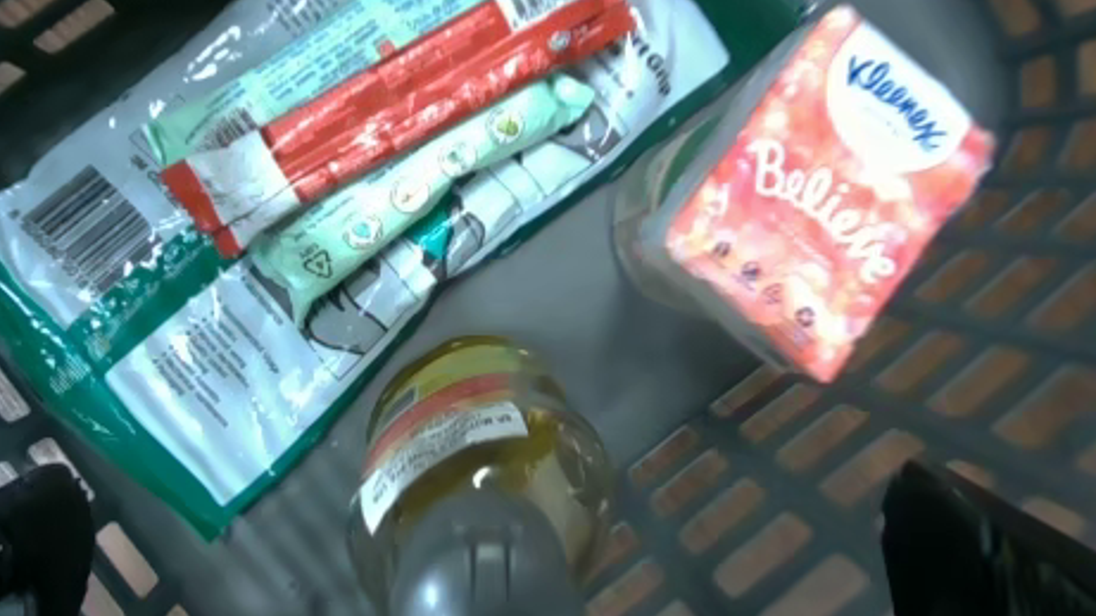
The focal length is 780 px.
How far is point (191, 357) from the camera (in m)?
0.256
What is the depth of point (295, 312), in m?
0.252
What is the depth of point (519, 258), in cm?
27.4
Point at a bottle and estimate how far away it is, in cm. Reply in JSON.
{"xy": [481, 503], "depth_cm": 12.6}
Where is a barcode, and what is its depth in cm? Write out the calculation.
Position in the image: (91, 229)
Edges: (55, 191), (128, 270)
Size in the image = √((128 − 55)² + (270 − 191)²) = 108 px
Physical size ≈ 3.6 cm
Depth = focal length × physical size ÷ size in the image = 780 × 3.6 ÷ 108 = 26.0 cm
